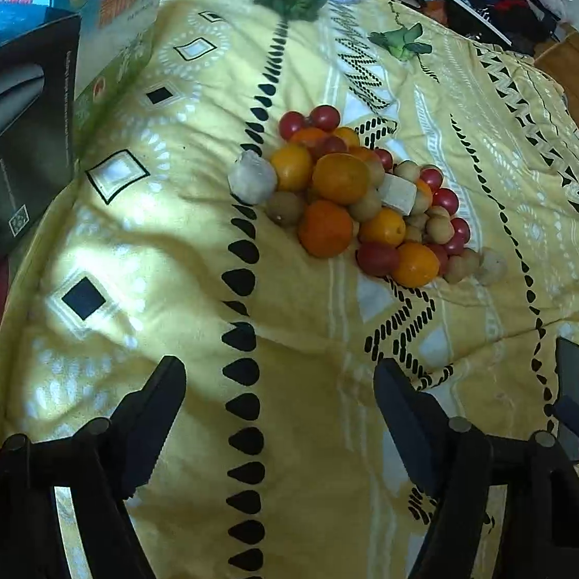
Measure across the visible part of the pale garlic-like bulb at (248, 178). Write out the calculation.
True size ~ 3.3 cm
Edges: (231, 167), (272, 193)
Apparent size = sqrt((272 - 231)**2 + (193 - 167)**2) = 49 px
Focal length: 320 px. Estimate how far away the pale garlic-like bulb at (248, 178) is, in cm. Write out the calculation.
Depth = focal length * true size / apparent size = 320 * 3.3 / 49 = 21.6 cm
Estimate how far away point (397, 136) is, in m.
0.320
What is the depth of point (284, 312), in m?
0.178
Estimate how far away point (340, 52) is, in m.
0.390
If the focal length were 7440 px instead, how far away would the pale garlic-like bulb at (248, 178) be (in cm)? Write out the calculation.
Depth = focal length * true size / apparent size = 7440 * 3.3 / 49 = 501.1 cm
